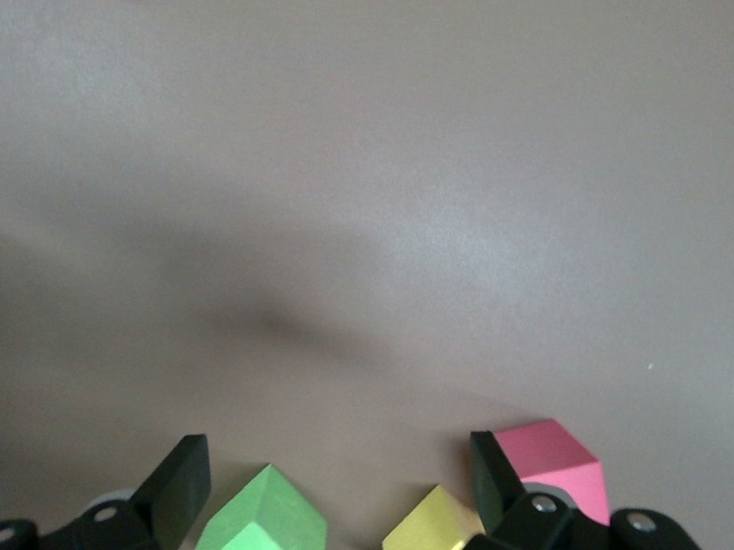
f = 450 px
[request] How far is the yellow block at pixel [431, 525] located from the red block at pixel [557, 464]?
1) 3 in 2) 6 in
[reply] 1) 3 in
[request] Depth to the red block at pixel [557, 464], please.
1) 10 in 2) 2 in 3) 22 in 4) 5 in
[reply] 1) 10 in
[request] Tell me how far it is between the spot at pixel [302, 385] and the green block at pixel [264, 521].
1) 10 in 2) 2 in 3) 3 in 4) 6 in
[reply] 3) 3 in
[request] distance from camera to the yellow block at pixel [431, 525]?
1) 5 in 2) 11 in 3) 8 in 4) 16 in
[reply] 2) 11 in
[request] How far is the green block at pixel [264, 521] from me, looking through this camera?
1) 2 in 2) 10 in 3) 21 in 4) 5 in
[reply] 2) 10 in
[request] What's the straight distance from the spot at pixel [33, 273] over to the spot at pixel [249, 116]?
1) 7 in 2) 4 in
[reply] 1) 7 in
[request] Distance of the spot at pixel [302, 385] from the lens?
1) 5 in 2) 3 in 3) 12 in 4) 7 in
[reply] 3) 12 in
